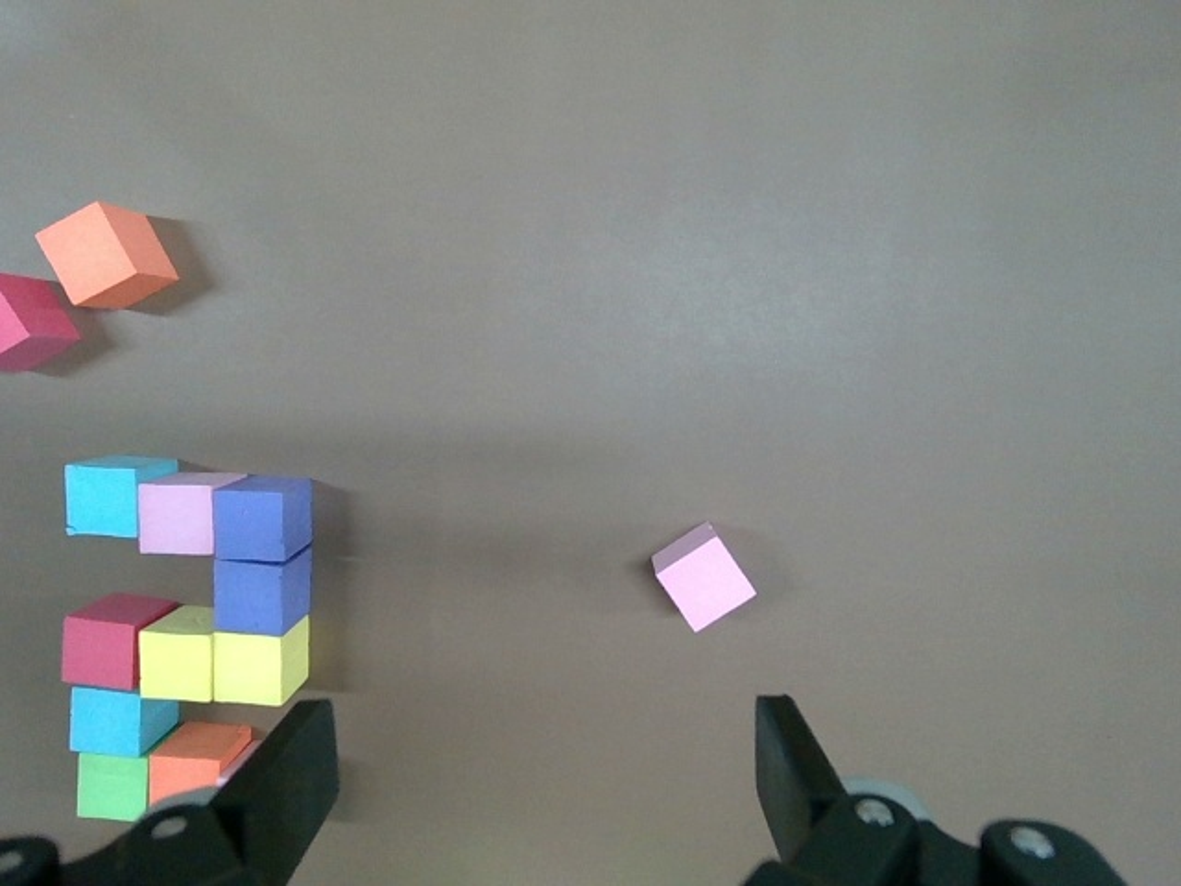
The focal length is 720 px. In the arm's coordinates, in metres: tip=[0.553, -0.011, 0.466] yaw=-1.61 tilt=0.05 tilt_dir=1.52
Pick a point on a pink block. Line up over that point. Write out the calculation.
Pink block: at (698, 573)
Where the gripper would land: (602, 452)
Gap right in the image ≈ 0.079 m
Gap up in the image ≈ -0.092 m
Image right, in the arm's axes = (cos(yaw), sin(yaw)) = (cos(-1.61), sin(-1.61)) = (-0.039, -0.999)
Image up, in the arm's axes = (-sin(yaw), cos(yaw)) = (0.999, -0.039)
Move = gap right × image right + gap up × image up = 0.079 × (-0.039, -0.999) + (-0.092) × (0.999, -0.039) = (-0.095, -0.075) m
New position = tip + move = (0.553, -0.011) + (-0.095, -0.075) = (0.458, -0.086) m
Distance to move = √((-0.095)² + (-0.075)²) = 0.121 m
Lined up before moving (within 0.02 m)? 0.121 ≥ 0.02, so no
